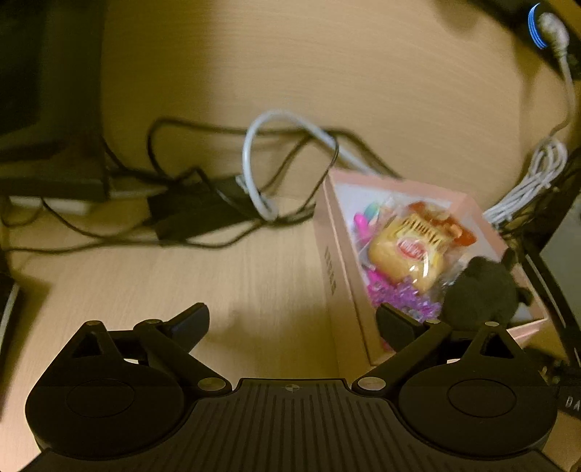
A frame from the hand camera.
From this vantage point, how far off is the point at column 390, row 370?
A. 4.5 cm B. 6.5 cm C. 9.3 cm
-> B
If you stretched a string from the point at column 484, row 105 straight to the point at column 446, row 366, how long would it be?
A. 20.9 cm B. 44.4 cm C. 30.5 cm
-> C
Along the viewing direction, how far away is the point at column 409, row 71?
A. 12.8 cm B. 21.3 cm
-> B
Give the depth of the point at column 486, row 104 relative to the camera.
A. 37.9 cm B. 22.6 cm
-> B
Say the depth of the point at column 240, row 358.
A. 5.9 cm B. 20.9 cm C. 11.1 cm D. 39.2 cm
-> B
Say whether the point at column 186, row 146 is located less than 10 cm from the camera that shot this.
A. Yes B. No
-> B
